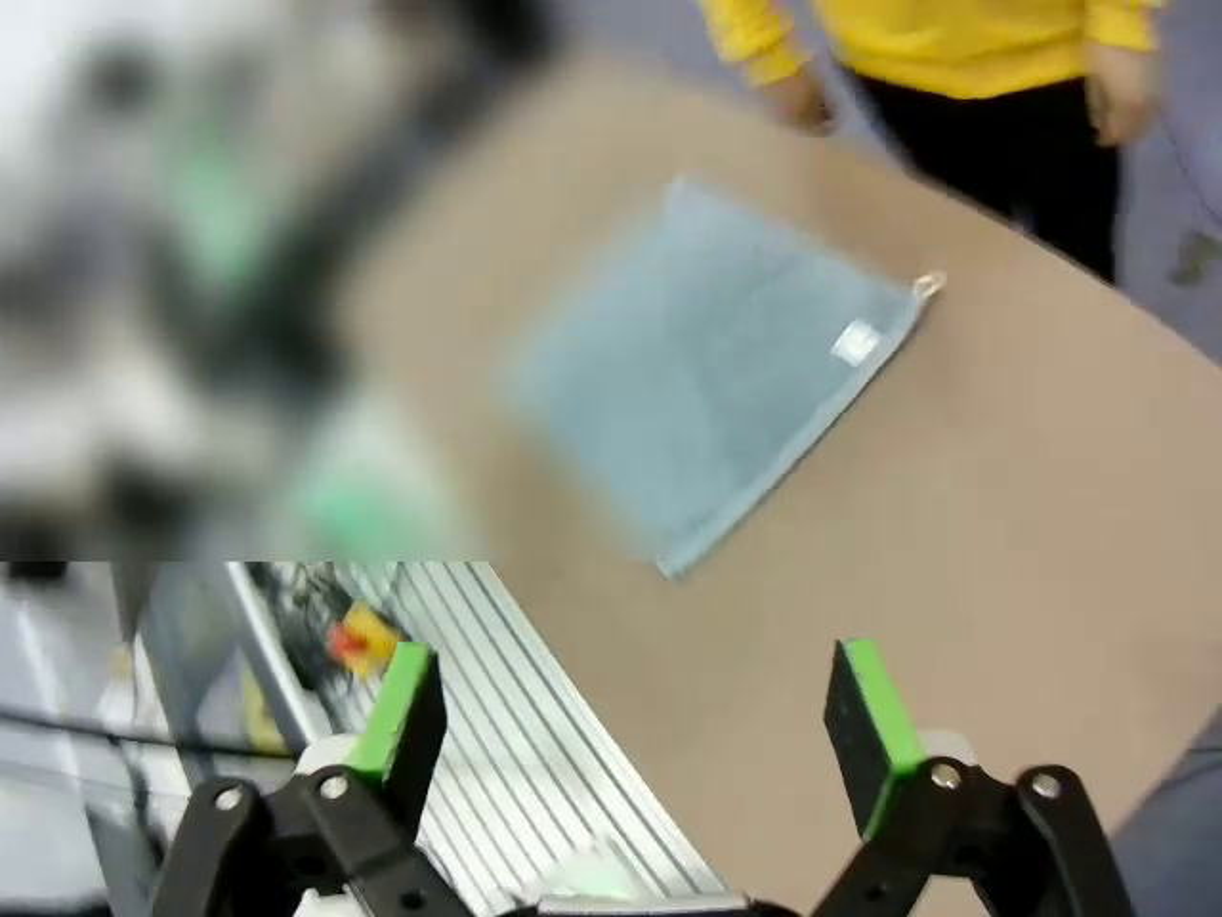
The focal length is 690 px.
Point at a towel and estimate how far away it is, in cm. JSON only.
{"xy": [716, 365], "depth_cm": 65.7}
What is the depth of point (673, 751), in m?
0.551
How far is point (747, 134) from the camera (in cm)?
74.5
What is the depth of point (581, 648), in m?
0.625
